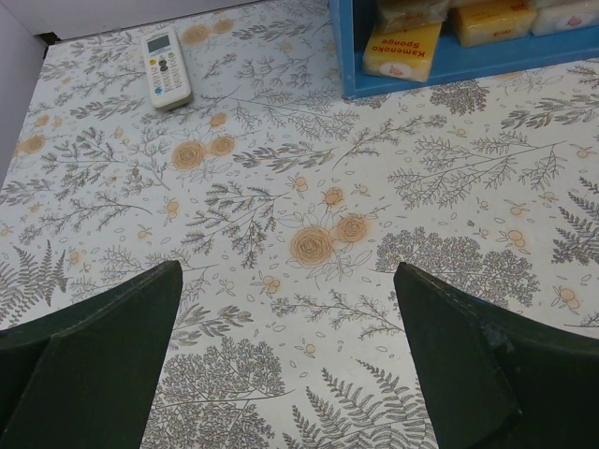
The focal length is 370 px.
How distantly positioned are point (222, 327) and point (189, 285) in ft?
0.18

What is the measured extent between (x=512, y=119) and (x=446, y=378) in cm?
35.0

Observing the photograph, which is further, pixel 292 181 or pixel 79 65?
pixel 79 65

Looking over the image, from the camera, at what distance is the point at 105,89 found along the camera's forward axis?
19.20 inches

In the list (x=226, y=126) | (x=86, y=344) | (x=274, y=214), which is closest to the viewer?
(x=86, y=344)

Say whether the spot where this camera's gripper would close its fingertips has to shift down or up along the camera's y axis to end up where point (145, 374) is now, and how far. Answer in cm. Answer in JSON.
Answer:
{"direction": "down", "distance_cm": 2.8}

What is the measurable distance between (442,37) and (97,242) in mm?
440

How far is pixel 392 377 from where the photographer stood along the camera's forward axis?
289 millimetres

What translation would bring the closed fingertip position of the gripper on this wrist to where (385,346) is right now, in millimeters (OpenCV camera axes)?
(77, 79, 149)

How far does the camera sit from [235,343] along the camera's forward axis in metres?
0.32

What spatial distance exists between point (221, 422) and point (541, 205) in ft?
1.09

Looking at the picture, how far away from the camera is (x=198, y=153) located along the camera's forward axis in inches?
16.30

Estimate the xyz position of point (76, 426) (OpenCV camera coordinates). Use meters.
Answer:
(-0.047, 0.043, 0.079)

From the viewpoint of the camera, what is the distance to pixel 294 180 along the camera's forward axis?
0.38 meters

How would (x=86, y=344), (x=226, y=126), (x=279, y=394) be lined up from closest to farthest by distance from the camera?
(x=86, y=344) < (x=279, y=394) < (x=226, y=126)

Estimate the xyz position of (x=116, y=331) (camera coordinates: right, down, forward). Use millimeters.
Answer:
(-46, 27, 96)

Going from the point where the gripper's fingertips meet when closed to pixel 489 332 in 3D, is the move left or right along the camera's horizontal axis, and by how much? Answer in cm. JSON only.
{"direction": "right", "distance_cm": 4.5}

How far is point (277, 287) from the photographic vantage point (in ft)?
1.10

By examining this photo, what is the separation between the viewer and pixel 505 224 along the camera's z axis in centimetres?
32.3

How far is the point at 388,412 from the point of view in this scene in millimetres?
279

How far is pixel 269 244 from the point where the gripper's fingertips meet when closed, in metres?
0.20

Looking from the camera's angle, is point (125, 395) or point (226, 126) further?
point (226, 126)

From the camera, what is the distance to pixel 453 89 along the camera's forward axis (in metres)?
0.39

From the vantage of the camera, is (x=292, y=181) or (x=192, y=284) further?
(x=292, y=181)

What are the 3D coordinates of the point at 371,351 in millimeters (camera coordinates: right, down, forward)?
(65, 101, 299)

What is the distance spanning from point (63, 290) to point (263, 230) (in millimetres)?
216

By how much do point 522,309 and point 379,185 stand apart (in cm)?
16.1
